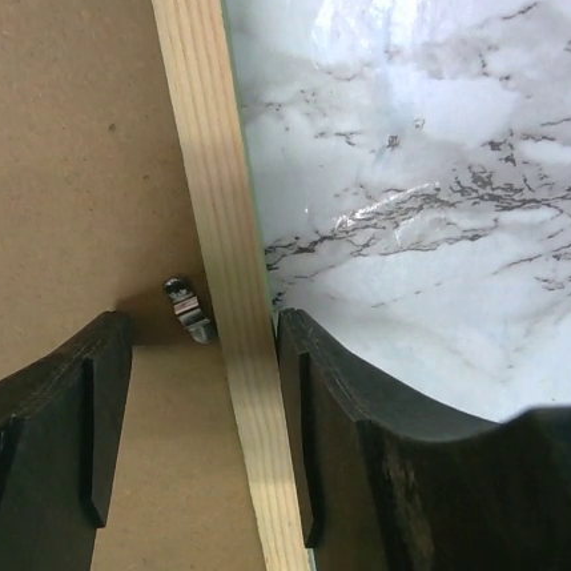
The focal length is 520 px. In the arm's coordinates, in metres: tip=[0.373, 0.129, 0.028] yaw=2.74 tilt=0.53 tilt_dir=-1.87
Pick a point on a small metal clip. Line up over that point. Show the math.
Small metal clip: pixel (190, 314)
Spot straight below the gripper: (205, 319)
Gap right in the image ≈ -0.004 m
Gap up in the image ≈ 0.002 m
Image right, in the arm's axes = (cos(yaw), sin(yaw)) = (cos(2.74), sin(2.74)) = (-0.920, 0.391)
Image up, in the arm's axes = (-sin(yaw), cos(yaw)) = (-0.391, -0.920)
Move = gap right · image right + gap up · image up = -0.004 · (-0.920, 0.391) + 0.002 · (-0.391, -0.920) = (0.003, -0.003) m
Goal = tip + move = (0.373, 0.129) + (0.003, -0.003) = (0.376, 0.126) m
Distance to move = √(0.003² + (-0.003)²) = 0.004 m
Lined up before the move (within 0.02 m)? 0.004 < 0.02, so yes
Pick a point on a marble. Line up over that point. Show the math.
Marble: pixel (442, 85)
Spot straight below the gripper: (205, 319)
Gap right in the image ≈ 0.063 m
Gap up in the image ≈ 0.064 m
Image right, in the arm's axes = (cos(yaw), sin(yaw)) = (cos(2.74), sin(2.74)) = (-0.920, 0.391)
Image up, in the arm's axes = (-sin(yaw), cos(yaw)) = (-0.391, -0.920)
Move = gap right · image right + gap up · image up = 0.063 · (-0.920, 0.391) + 0.064 · (-0.391, -0.920) = (-0.083, -0.034) m
Goal = tip + move = (0.373, 0.129) + (-0.083, -0.034) = (0.290, 0.095) m
Distance to move = √((-0.083)² + (-0.034)²) = 0.090 m
Lined up before the move (within 0.02 m)? 0.090 ≥ 0.02, so no
